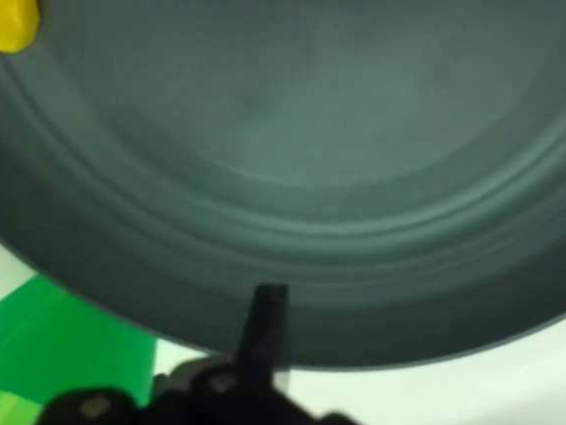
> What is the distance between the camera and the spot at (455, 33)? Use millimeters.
211 millimeters.
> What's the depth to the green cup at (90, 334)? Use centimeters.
24.7 centimeters.
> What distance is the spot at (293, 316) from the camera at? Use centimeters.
25.0 centimeters.
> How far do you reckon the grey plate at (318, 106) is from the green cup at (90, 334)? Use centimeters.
10.6 centimeters.
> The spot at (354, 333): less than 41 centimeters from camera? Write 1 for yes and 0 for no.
1
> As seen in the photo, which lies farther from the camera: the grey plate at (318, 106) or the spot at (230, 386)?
The grey plate at (318, 106).
